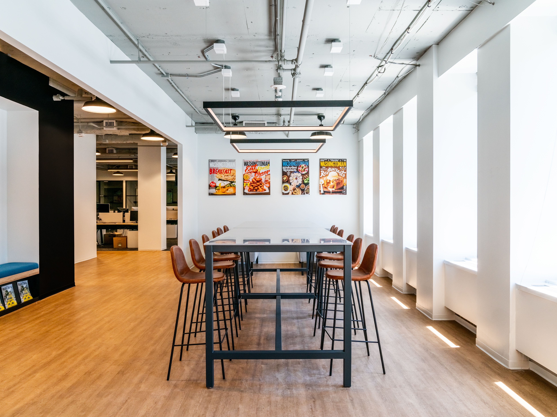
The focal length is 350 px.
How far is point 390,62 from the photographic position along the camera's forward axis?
16.0 feet

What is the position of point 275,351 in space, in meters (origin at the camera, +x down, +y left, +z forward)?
(1.16, 0.03, 2.80)

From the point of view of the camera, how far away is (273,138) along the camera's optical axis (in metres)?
7.29

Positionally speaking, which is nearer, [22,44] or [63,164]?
[22,44]

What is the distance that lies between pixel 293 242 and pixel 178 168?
19.3ft

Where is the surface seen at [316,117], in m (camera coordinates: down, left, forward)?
(-2.19, -0.90, 8.32)

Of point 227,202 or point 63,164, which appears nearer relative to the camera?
point 63,164

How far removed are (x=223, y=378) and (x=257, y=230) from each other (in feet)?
6.28

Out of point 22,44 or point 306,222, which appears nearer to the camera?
point 22,44

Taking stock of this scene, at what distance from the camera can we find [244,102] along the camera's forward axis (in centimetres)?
353

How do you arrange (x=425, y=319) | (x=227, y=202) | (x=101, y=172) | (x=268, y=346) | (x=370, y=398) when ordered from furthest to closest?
(x=101, y=172) > (x=227, y=202) > (x=425, y=319) > (x=268, y=346) > (x=370, y=398)

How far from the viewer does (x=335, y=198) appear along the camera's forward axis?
29.8 ft

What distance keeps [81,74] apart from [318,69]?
3226 millimetres

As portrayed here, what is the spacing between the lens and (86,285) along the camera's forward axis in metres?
6.32

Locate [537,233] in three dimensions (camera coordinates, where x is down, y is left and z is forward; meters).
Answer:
(0.22, -2.21, 2.95)

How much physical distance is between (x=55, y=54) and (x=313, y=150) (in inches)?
202

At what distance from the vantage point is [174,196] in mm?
18389

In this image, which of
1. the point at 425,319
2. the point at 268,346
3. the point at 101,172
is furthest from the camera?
the point at 101,172

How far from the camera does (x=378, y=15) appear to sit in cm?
379

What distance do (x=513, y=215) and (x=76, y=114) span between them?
27.3 ft

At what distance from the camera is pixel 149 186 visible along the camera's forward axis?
1110 cm

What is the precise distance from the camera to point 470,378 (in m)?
2.82

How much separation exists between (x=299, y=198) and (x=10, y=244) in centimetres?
602
